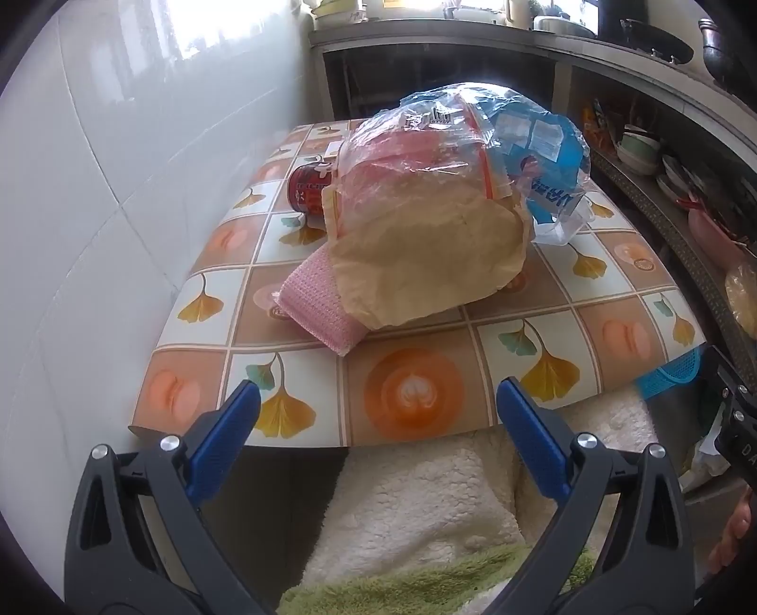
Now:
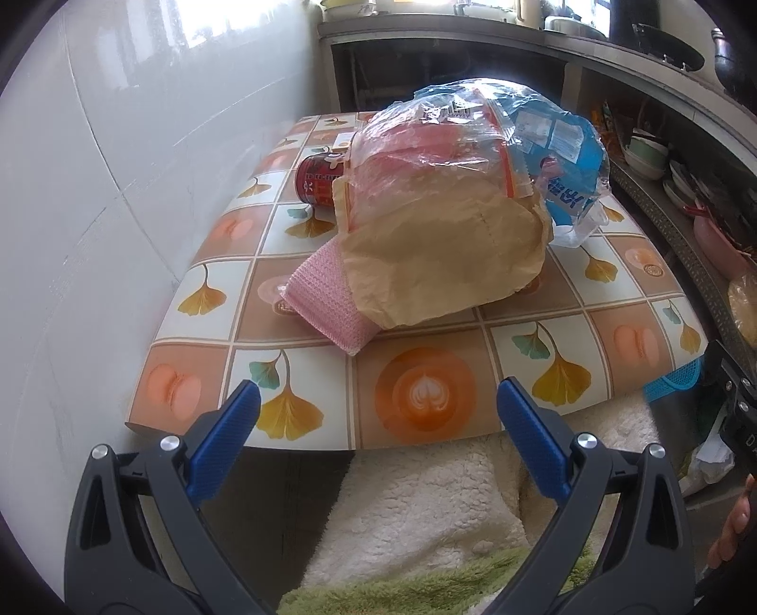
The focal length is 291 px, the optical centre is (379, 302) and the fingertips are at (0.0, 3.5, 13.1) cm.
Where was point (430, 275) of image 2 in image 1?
[414, 278]
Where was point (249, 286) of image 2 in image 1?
[245, 293]
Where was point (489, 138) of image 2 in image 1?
[469, 142]
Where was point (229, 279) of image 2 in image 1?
[226, 287]
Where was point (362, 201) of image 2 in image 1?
[349, 209]
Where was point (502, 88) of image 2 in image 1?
[483, 92]
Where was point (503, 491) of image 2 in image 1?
[494, 487]
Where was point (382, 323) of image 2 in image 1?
[370, 325]
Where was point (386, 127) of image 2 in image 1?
[371, 136]
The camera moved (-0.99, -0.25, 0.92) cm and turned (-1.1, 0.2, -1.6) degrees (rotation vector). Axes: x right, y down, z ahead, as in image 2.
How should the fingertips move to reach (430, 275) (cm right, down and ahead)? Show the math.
In image 1: (414, 278)
Lens distortion: small
Corrected for the turn = (414, 278) rotated by (1.1, -0.2, 1.6) degrees = (414, 273)
Parallax in x = 414 − 430 = -16 px
Pixels from centre = 414 − 379 = 35 px
Depth = (focal length × move right − pixels from centre × move ahead) / parallax = (291 × (-0.99) − 35 × 0.92) / (-16) = (-288.09 − 32.2) / (-16) = -320.29 / (-16) = 20.0 cm
Right of the camera = (x − centre x) × depth / focal length = (430 − 379) × 20.0 / 291 = 3.5 cm
Down from the camera = (y − centre y) × depth / focal length = (275 − 302) × 20.0 / 291 = -1.9 cm
Offset = (right, down, depth) − fingertips = (3.5, -1.9, 20.0) − (0.0, 3.5, 13.1) = (3.5, -5.4, 6.9) cm
Would closing now pinch that exact spot? no
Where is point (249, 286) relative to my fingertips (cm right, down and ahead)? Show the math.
In image 1: (245, 293)
Lens distortion: small
Corrected for the turn = (245, 293) rotated by (1.1, -0.2, 1.6) degrees = (244, 284)
Parallax in x = 244 − 249 = -5 px, too small to triangulate
Depth ≈ 25.9 cm
Right of the camera ≈ -12.4 cm
Down from the camera ≈ -1.6 cm
Offset = (right, down, depth) − fingertips = (-12.4, -1.6, 25.9) − (0.0, 3.5, 13.1) = (-12.4, -5.1, 12.8) cm
Would closing now pinch that exact spot? no
